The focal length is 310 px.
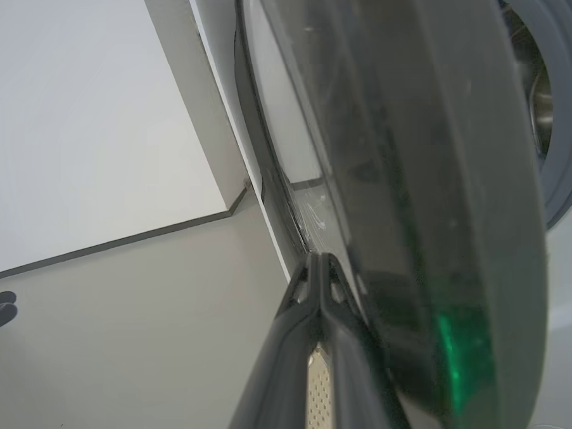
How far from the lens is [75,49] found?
1.106 m

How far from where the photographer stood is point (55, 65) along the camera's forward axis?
44.71 inches

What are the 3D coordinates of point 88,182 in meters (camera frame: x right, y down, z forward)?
(-0.826, -0.133, 1.333)

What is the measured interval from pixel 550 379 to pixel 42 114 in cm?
161.0

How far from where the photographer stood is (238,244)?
45.94 inches

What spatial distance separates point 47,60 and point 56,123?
0.230 metres

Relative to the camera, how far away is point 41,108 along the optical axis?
3.948 feet

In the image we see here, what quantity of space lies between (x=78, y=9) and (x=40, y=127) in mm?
473

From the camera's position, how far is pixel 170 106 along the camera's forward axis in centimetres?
117.9

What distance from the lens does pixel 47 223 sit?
1423mm

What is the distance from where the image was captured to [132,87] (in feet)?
3.786

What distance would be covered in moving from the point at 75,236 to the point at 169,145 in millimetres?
649

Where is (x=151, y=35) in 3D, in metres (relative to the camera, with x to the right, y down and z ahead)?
(-0.463, -0.617, 1.072)

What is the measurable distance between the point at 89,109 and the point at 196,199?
517 millimetres

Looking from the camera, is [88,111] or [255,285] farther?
[88,111]

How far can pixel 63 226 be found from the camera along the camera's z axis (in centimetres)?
142.6

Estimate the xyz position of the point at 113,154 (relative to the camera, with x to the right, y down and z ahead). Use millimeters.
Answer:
(-692, -240, 1278)

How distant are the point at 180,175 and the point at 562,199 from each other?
127.4 cm

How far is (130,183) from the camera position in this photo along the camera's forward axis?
4.355ft
